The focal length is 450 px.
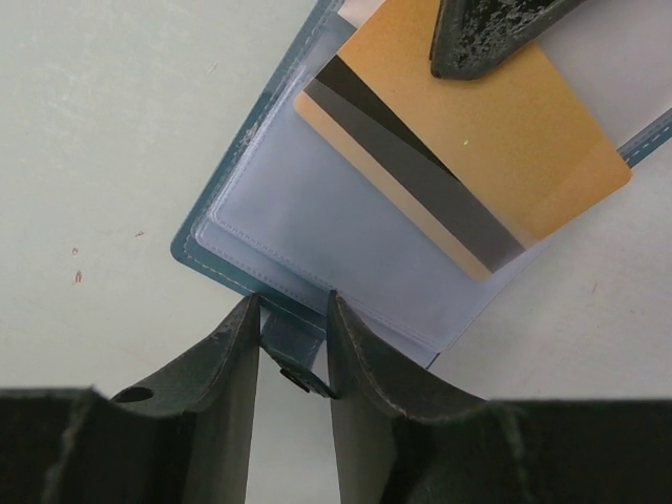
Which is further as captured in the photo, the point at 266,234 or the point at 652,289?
the point at 652,289

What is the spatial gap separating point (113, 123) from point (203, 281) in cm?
5.6

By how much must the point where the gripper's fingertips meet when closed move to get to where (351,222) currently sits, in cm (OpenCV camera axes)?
(1.9, -2.6, -0.8)

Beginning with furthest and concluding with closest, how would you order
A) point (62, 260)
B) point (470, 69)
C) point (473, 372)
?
point (473, 372), point (62, 260), point (470, 69)

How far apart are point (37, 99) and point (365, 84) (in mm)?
91

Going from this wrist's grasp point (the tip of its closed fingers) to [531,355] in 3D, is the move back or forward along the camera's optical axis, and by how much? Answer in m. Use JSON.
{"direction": "forward", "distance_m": 0.036}

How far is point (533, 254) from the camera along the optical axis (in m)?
0.155

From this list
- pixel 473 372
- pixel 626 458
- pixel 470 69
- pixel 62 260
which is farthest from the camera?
pixel 473 372

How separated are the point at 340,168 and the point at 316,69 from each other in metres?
0.028

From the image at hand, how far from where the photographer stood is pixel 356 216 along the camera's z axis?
140mm

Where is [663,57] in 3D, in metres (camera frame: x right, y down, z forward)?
(0.102, -0.061, 0.150)

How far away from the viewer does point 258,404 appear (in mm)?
170

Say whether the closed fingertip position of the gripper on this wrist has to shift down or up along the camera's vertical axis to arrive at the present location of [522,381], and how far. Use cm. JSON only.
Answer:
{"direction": "down", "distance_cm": 3.5}

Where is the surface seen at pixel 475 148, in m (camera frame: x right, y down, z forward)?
(0.038, -0.029, 0.129)

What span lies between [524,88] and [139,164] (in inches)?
4.28

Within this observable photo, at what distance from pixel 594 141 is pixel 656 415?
11.3 cm

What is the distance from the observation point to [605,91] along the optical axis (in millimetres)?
150

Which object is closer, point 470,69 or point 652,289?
point 470,69

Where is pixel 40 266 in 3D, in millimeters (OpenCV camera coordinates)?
(-93, 4, 135)

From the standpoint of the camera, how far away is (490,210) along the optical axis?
14.0 centimetres

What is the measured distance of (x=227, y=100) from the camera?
0.129 m

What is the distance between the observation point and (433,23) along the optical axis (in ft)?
0.367

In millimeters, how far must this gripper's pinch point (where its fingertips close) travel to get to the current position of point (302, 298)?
4

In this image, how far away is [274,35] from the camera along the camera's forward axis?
12.5cm

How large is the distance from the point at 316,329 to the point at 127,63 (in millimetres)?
100

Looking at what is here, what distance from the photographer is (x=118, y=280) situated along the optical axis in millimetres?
141

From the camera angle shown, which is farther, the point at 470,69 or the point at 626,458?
the point at 470,69
